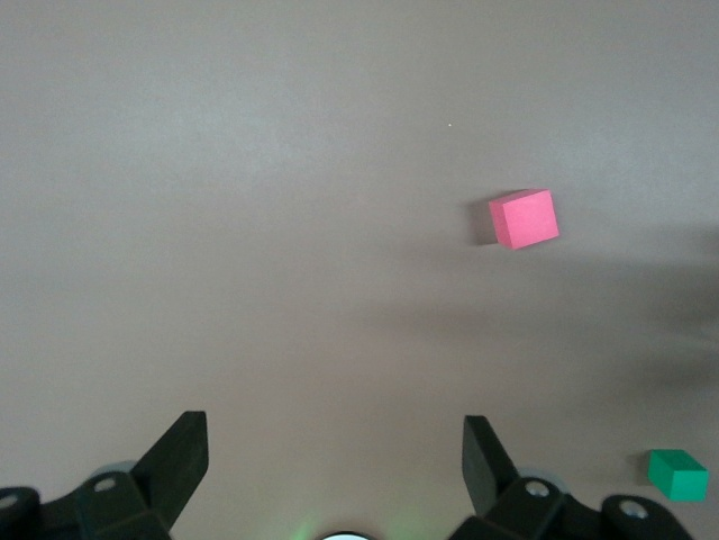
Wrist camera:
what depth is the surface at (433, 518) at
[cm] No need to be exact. About 68 centimetres.
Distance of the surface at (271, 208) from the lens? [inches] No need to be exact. About 23 inches.
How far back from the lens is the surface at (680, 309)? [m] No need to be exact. About 0.62 metres.
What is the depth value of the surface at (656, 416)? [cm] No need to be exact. About 65 centimetres.
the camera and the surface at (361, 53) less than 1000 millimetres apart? Yes.
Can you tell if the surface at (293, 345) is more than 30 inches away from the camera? No.
